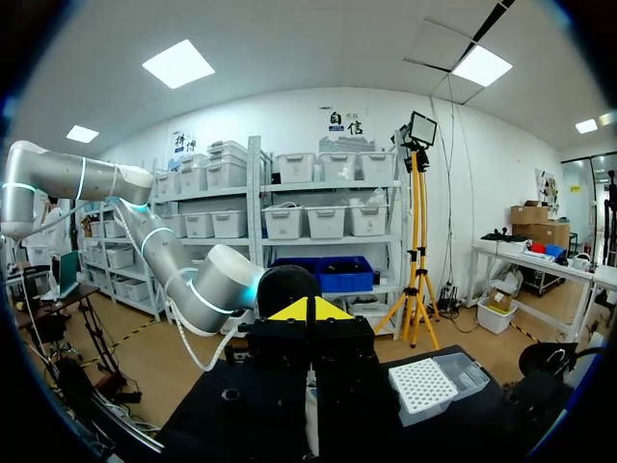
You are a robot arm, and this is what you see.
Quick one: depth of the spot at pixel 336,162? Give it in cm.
151.2 centimeters.
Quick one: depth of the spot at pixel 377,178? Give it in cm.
149.3 centimeters.
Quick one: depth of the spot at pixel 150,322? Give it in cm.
157.0 centimeters.
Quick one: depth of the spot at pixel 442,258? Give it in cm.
200.0 centimeters.
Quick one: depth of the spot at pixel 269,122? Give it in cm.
203.3 centimeters.
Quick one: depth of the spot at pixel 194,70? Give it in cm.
129.4 centimeters.
